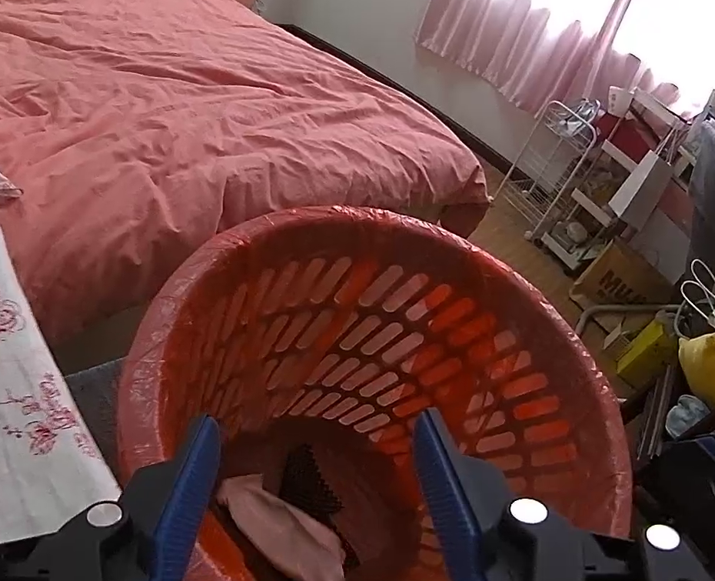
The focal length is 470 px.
Q: Compute the depth of the point at (430, 4) in camera coordinates. No need to be exact.
A: 218 cm
Q: Compute the depth of the point at (443, 455) in camera coordinates. No need to be exact.
A: 10 cm
Q: Compute the depth of the point at (614, 466) in camera coordinates. No need to be exact.
A: 23 cm
Q: Compute the depth of the point at (473, 114) in camera coordinates. No need to be exact.
A: 235 cm
Q: Compute the depth of the point at (372, 133) in camera coordinates. No need to be exact.
A: 99 cm
Q: Compute the depth of the point at (211, 88) in camera coordinates. No need to be exact.
A: 92 cm
Q: How far apart, point to point, are the point at (211, 88) and the point at (473, 114)? No need to be exact.
A: 178 cm
Q: How far apart, point to point, are the point at (614, 466) and the point at (430, 4)? No need to be exact.
A: 254 cm
